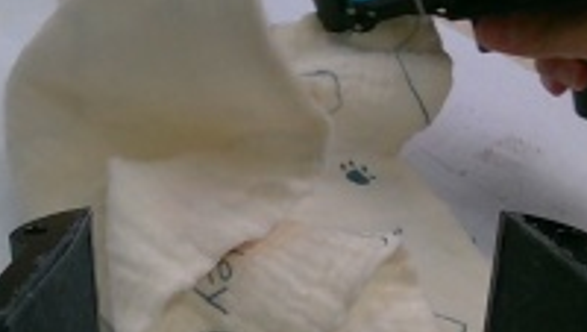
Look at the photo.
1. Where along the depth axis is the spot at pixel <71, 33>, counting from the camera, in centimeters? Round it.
18
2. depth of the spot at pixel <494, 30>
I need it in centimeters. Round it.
28
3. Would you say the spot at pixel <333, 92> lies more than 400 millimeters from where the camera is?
No
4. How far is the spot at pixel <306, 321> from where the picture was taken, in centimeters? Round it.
15
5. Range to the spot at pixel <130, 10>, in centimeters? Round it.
17
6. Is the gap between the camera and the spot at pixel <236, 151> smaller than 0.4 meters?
Yes
